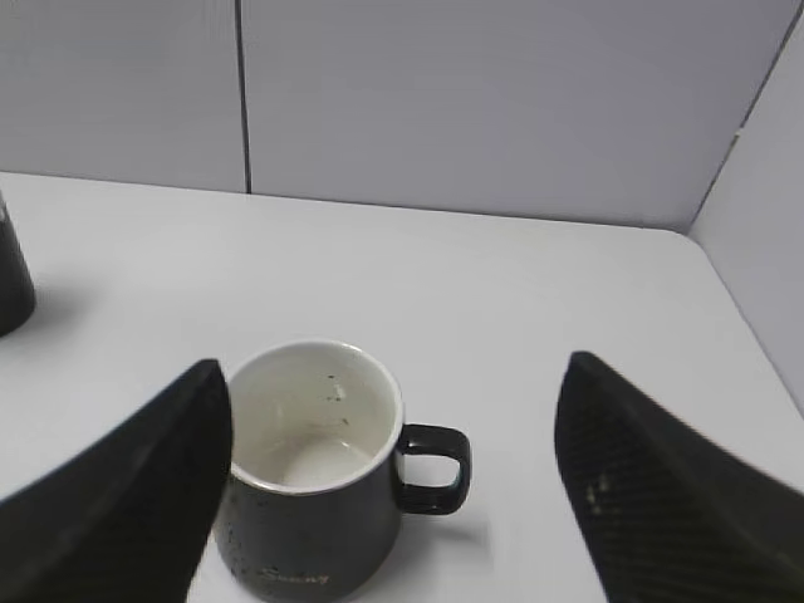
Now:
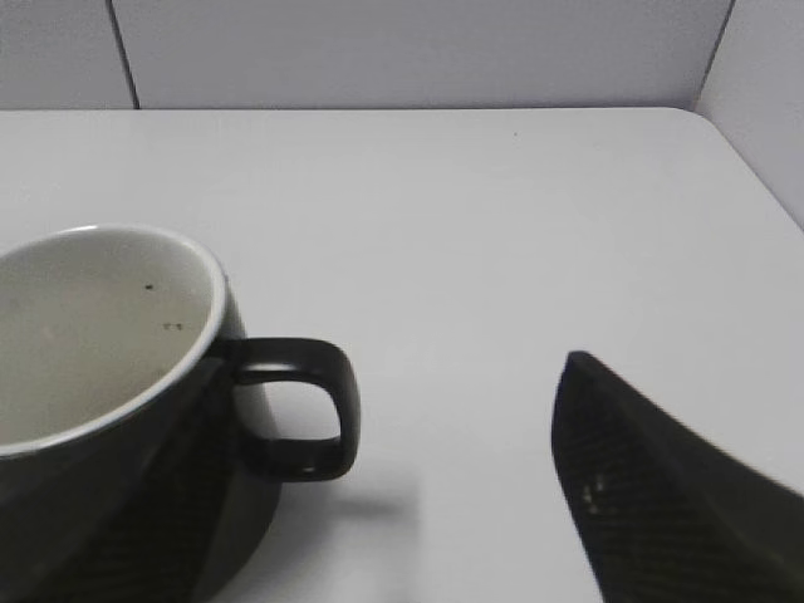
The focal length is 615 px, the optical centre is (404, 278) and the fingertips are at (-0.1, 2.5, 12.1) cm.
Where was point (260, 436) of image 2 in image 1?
[402, 483]
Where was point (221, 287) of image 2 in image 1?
[397, 389]
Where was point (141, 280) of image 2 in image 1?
[327, 372]
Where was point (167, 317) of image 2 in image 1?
[333, 394]
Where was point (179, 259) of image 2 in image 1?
[359, 363]
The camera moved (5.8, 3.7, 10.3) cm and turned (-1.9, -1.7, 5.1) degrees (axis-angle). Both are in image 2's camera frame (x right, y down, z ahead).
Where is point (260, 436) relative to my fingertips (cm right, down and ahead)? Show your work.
Same point in image 1: (402, 483)
Lens distortion: small
With the camera's turn undone = (402, 483) rotated by (1.9, 1.7, -5.1) degrees = (437, 459)
Shift in x = 437 - 260 = 177 px
Pixels from centre = 437 - 404 = 33 px
Depth = (focal length × move right - pixels from centre × move ahead) / shift = (615 × 5.8 - 33 × 10.3) / 177 = (3567 - 339.9) / 177 = 3227.1 / 177 = 18.2 cm
Right of the camera = (x - centre x) × depth / focal length = (260 - 404) × 18.2 / 615 = -4.3 cm
Down from the camera = (y - centre y) × depth / focal length = (436 - 278) × 18.2 / 615 = 4.7 cm
Offset = (right, down, depth) - fingertips = (-4.3, 4.7, 18.2) - (-0.1, 2.5, 12.1) = (-4.2, 2.2, 6.1) cm
Would the fingertips close on that exact spot? no
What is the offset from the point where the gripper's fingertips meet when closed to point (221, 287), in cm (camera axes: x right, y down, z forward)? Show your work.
Same point in image 1: (397, 389)
Lens distortion: small
With the camera's turn undone = (397, 389) rotated by (1.9, 1.7, -5.1) degrees = (424, 367)
Shift in x = 424 - 221 = 203 px
Pixels from centre = 424 - 404 = 20 px
Depth = (focal length × move right - pixels from centre × move ahead) / shift = (615 × 5.8 - 20 × 10.3) / 203 = (3567 - 206) / 203 = 3361 / 203 = 16.6 cm
Right of the camera = (x - centre x) × depth / focal length = (221 - 404) × 16.6 / 615 = -4.9 cm
Down from the camera = (y - centre y) × depth / focal length = (287 - 278) × 16.6 / 615 = 0.2 cm
Offset = (right, down, depth) - fingertips = (-4.9, 0.2, 16.6) - (-0.1, 2.5, 12.1) = (-4.8, -2.3, 4.5) cm
Would the fingertips close on that exact spot? no
